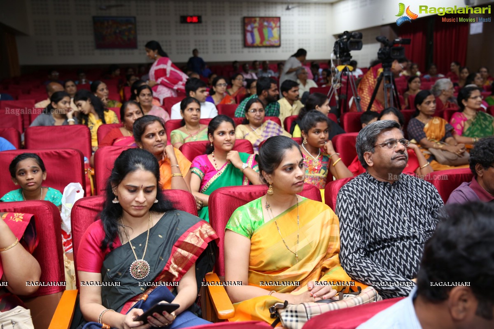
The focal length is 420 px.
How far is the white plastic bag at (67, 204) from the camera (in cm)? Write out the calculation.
Edges: (78, 182), (64, 252)
True size: about 38.7 cm
Apparent size = sqrt((78 - 64)^2 + (252 - 182)^2) = 71 px
Depth = focal length * true size / apparent size = 420 * 38.7 / 71 = 228.9 cm
